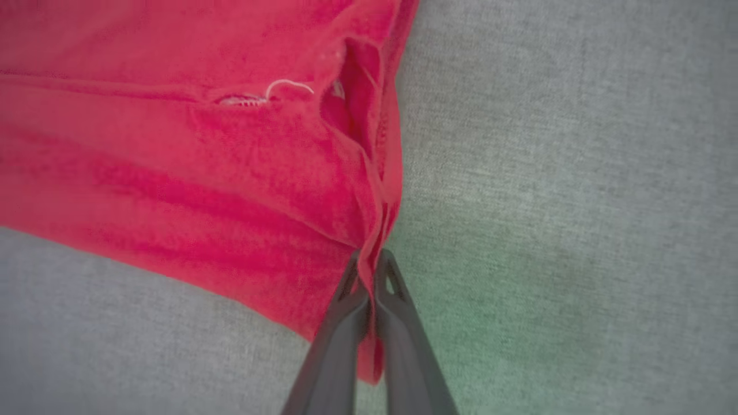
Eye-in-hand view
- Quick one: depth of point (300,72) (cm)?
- Roughly 10.9 cm from the viewpoint.
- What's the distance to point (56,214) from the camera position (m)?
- 0.121 m from the camera.
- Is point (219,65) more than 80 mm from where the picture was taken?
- yes
